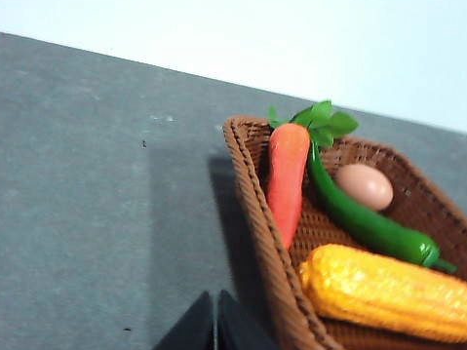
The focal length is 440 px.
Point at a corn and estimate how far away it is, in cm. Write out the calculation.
Position in the image: (399, 294)
Endpoints: (391, 330), (407, 263)
Size in pixels = sqrt((407 - 391)^2 + (330 - 263)^2) = 69 px
Actual size ≈ 4.5 cm
Distance from the camera = focal length * actual size / size in pixels = 440 * 4.5 / 69 = 28.7 cm
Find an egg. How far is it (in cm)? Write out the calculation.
Position in the image: (365, 186)
Endpoints: (341, 166), (391, 202)
Size in pixels = sqrt((391 - 341)^2 + (202 - 166)^2) = 62 px
Actual size ≈ 5.8 cm
Distance from the camera = focal length * actual size / size in pixels = 440 * 5.8 / 62 = 41.2 cm
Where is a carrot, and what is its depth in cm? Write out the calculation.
Position in the image: (287, 181)
Endpoints: (269, 184), (303, 186)
Size in pixels = sqrt((303 - 269)^2 + (186 - 184)^2) = 34 px
Actual size ≈ 3.0 cm
Distance from the camera = focal length * actual size / size in pixels = 440 * 3.0 / 34 = 38.8 cm
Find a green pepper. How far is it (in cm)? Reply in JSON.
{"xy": [369, 226], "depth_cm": 37.5}
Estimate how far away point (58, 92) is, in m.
0.524
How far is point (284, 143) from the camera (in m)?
0.396
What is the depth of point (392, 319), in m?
0.280
